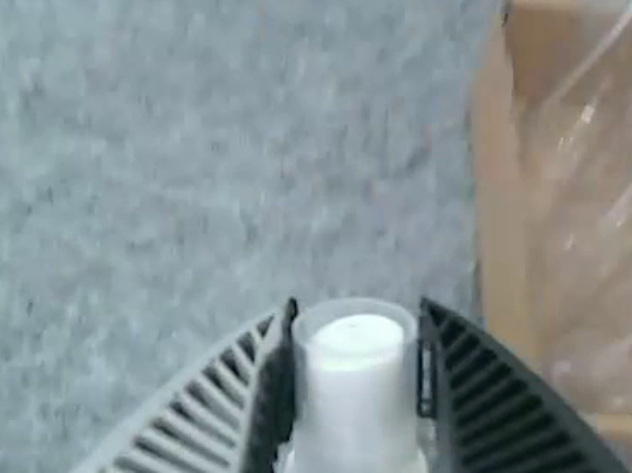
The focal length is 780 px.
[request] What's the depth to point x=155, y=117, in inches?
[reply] 13.0
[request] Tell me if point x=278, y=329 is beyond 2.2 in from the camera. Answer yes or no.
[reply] Yes
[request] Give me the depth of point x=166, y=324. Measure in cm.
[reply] 27.5
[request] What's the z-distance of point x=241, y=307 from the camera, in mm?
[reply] 279
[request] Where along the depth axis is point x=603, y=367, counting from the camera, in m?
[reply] 0.229
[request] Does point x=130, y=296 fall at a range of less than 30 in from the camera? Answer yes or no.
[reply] Yes
